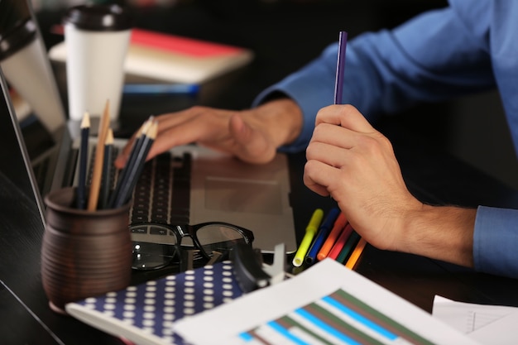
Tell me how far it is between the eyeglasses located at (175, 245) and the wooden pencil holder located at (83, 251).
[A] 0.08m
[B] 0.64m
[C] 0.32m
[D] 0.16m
[D] 0.16m
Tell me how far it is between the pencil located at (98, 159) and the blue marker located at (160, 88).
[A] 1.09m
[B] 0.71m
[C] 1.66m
[B] 0.71m
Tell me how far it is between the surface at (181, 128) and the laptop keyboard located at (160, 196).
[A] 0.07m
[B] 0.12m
[B] 0.12m
